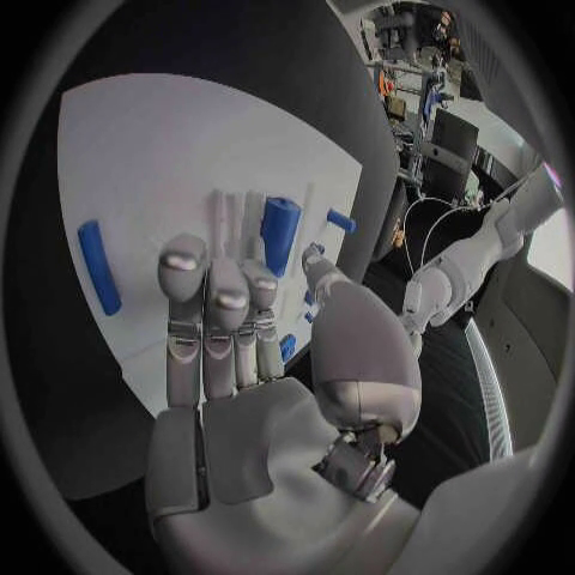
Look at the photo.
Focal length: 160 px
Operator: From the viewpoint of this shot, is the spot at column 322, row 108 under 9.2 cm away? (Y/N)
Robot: N
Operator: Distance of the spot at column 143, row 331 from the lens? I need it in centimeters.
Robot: about 10.5 cm
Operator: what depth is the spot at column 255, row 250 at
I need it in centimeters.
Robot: about 16.0 cm
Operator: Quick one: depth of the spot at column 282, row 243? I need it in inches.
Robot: about 5.5 in
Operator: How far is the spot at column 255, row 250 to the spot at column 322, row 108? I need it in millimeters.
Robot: about 155 mm
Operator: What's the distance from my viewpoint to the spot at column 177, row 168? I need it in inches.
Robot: about 3.2 in
